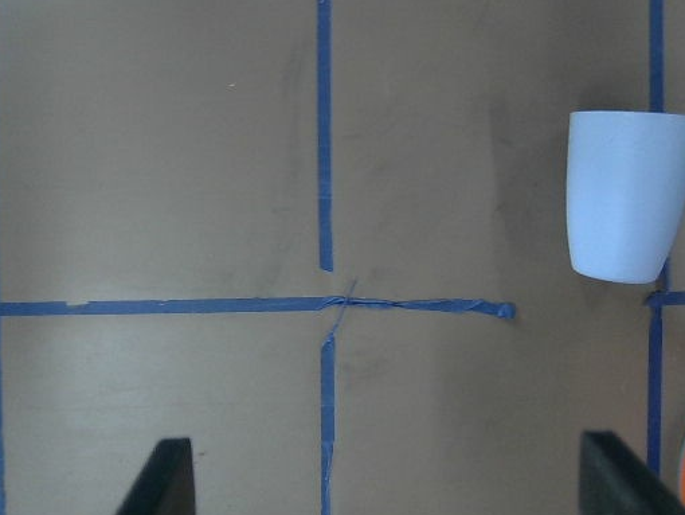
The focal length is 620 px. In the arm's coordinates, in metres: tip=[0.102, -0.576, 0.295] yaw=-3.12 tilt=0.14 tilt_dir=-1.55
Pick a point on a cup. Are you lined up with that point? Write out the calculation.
Cup: at (630, 171)
Spot straight below the gripper: (356, 319)
Error right in the image ≈ 0.169 m
Error up in the image ≈ 0.095 m
Image right, in the arm's axes = (cos(yaw), sin(yaw)) = (cos(-3.12), sin(-3.12)) = (-1.000, -0.022)
Image up, in the arm's axes = (-sin(yaw), cos(yaw)) = (0.022, -1.000)
Move = error right × image right + error up × image up = 0.169 × (-1.000, -0.022) + 0.095 × (0.022, -1.000) = (-0.167, -0.099) m
Goal = tip + move = (0.102, -0.576) + (-0.167, -0.099) = (-0.065, -0.675) m
Length of the move = √((-0.167)² + (-0.099)²) = 0.194 m
Lined up (within 0.02 m)? 0.194 ≥ 0.02, so no
